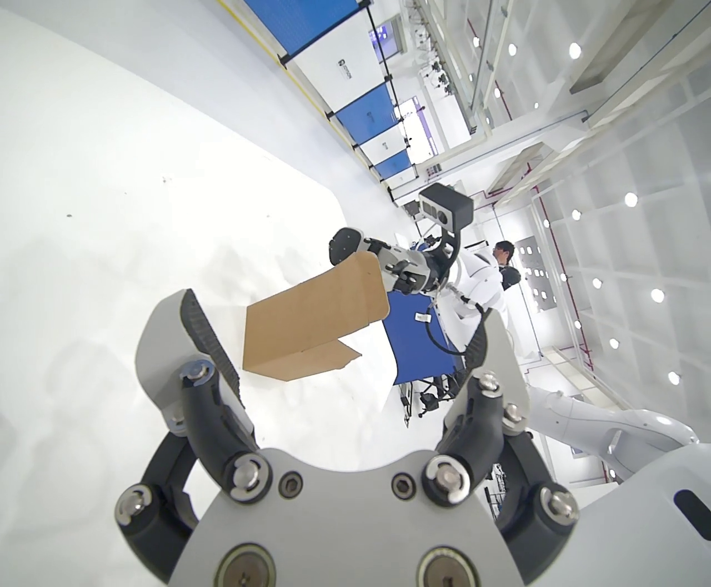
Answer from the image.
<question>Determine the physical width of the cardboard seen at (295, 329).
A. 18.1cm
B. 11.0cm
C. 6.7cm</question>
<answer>B.</answer>
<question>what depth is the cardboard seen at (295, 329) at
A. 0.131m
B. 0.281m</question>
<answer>B.</answer>
